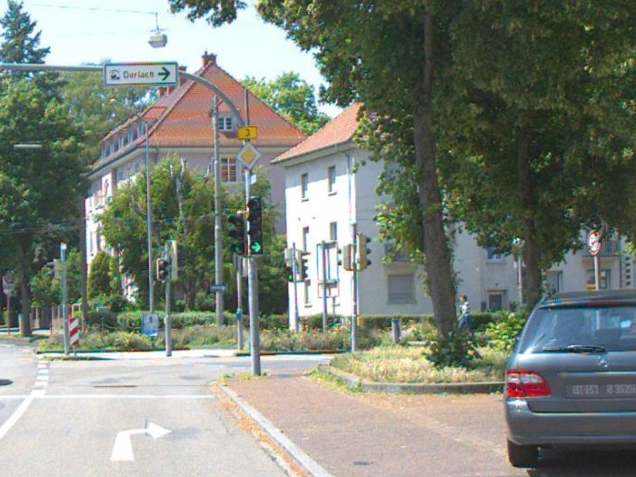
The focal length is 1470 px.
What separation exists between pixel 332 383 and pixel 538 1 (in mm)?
7442

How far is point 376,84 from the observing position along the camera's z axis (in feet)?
79.7

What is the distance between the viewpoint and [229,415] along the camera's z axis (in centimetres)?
2104

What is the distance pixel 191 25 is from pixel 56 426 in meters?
7.89

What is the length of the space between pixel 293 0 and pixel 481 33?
18.9 ft

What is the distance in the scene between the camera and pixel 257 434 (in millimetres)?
18027

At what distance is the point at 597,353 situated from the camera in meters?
12.3

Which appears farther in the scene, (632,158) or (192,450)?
(632,158)

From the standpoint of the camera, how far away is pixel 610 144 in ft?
97.7

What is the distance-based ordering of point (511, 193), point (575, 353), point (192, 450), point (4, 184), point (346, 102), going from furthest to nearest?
point (4, 184) → point (511, 193) → point (346, 102) → point (192, 450) → point (575, 353)

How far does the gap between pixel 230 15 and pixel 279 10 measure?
1120 millimetres

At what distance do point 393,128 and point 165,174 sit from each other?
55108 mm

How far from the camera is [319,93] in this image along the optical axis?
28155 millimetres

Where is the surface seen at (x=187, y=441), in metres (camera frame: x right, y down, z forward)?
(-1.54, 2.28, 17.24)

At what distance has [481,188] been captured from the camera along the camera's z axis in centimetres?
3378

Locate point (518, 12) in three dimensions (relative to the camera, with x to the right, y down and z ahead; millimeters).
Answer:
(2885, -3120, 21932)

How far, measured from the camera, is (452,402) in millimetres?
20312

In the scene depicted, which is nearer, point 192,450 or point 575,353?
point 575,353

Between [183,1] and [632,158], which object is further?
[632,158]

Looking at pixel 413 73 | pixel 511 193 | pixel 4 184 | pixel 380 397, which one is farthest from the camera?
pixel 4 184

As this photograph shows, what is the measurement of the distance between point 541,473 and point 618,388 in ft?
3.42

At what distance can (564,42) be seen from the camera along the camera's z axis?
2304cm

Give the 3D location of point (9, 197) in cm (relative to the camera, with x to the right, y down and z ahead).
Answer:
(-1596, -204, 7496)
